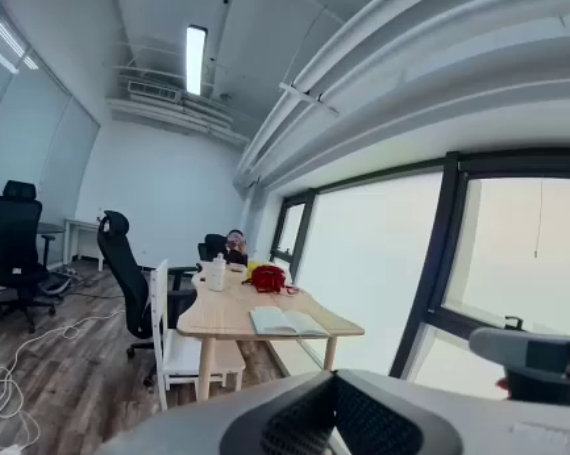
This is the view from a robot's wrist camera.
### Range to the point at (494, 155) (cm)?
65.2 cm

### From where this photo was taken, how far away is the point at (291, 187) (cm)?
259.5 cm

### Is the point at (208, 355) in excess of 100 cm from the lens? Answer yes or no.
no

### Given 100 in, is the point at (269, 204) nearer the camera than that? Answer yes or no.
no

